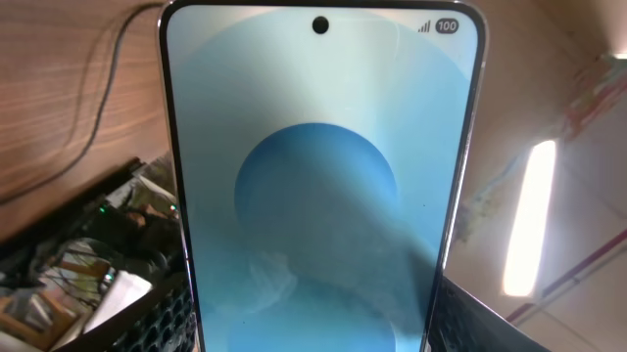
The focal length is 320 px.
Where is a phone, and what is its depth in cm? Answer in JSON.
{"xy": [320, 88], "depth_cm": 6.9}
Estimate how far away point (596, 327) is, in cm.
223.9
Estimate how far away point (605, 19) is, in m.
0.730
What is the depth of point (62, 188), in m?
0.388
